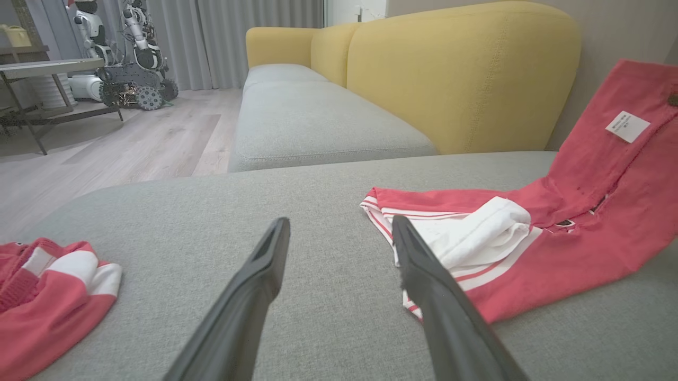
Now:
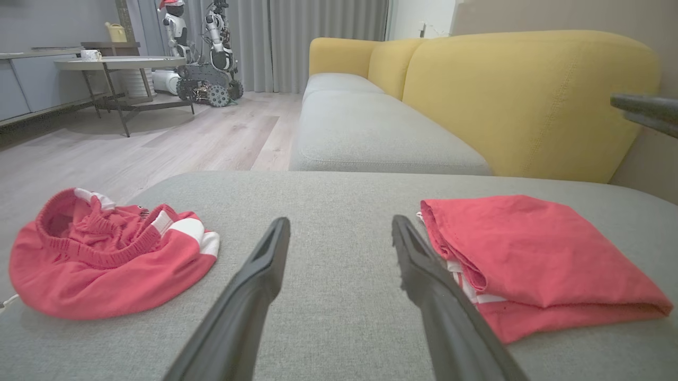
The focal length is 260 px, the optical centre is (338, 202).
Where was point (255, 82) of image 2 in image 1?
[191, 80]
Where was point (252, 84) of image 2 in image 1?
[188, 82]
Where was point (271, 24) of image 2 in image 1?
[201, 16]
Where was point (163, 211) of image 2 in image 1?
[39, 248]
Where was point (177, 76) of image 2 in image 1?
[98, 80]
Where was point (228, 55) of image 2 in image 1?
[154, 52]
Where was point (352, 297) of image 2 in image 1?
[287, 318]
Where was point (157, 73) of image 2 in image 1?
[75, 78]
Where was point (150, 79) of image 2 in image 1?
[67, 86]
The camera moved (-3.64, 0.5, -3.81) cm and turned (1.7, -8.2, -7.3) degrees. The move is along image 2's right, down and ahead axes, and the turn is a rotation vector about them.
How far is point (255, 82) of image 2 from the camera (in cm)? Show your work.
Match in image 1: (191, 80)
Lens distortion: small
Corrected for the turn = (191, 80) rotated by (-1.7, 8.2, 7.3) degrees = (253, 82)
Parallax in x = 253 - 255 = -2 px, too small to triangulate
Estimated depth ≈ 344.9 cm
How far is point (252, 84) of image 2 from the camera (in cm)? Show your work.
Match in image 1: (188, 82)
Lens distortion: small
Corrected for the turn = (188, 82) rotated by (-1.7, 8.2, 7.3) degrees = (250, 84)
Parallax in x = 250 - 252 = -2 px, too small to triangulate
Estimated depth ≈ 346.0 cm
